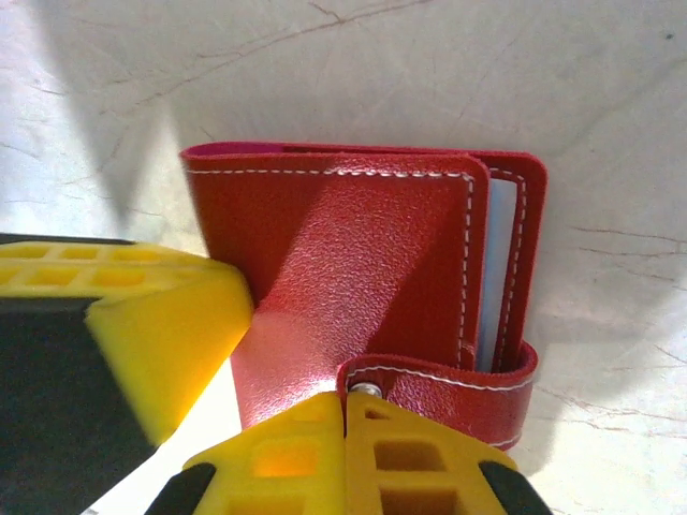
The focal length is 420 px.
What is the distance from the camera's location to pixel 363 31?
8.5 cm

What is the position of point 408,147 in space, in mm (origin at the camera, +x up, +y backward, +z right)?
(24, -91, 15)

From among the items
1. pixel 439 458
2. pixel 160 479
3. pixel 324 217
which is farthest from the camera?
pixel 160 479

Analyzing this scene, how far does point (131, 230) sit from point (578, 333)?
0.430ft

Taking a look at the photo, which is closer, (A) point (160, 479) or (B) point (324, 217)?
(B) point (324, 217)

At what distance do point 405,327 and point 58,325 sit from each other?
0.219ft

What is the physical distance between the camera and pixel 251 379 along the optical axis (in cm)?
11.9

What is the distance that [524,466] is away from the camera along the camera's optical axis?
0.382 feet

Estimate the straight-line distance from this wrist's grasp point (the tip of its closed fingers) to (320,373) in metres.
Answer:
0.016

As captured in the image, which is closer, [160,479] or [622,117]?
[622,117]

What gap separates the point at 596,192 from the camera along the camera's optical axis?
0.268 ft

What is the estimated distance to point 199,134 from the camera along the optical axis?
0.111 meters

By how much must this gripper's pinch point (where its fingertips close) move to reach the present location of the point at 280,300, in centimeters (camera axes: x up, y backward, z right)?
(2.5, -1.0, -1.6)

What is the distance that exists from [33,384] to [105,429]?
0.053 feet

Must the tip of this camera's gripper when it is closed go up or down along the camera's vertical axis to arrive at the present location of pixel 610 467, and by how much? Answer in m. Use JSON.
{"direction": "down", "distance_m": 0.018}

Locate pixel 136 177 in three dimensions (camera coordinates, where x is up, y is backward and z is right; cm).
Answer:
(2.4, -12.6, -6.0)

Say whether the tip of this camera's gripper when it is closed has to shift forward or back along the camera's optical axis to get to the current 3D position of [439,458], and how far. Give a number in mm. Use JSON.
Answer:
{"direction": "back", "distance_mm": 26}

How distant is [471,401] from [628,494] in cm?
6.0

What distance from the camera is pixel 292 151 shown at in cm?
10.1

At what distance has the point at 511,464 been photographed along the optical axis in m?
0.063

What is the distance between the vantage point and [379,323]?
0.306ft

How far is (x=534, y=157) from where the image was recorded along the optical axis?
80mm

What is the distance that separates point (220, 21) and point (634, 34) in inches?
3.24

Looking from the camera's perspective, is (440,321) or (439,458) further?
(440,321)

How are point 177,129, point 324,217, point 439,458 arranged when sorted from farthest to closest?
point 177,129 > point 324,217 > point 439,458

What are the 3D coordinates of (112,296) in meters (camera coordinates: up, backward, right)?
(-0.007, -0.082, -0.044)
